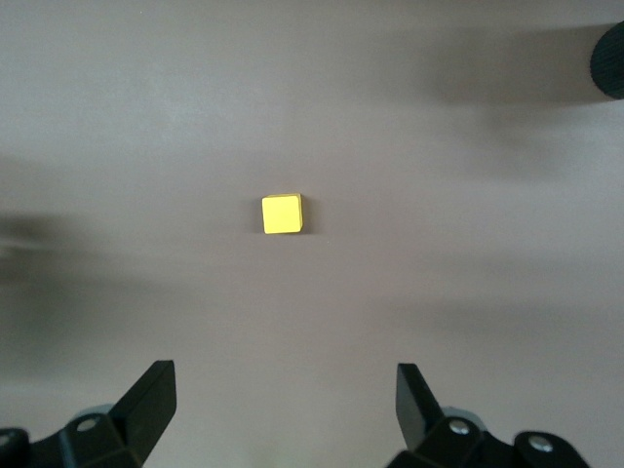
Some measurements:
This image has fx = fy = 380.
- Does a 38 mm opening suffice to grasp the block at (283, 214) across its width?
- no
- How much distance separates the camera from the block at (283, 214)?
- approximately 0.515 m
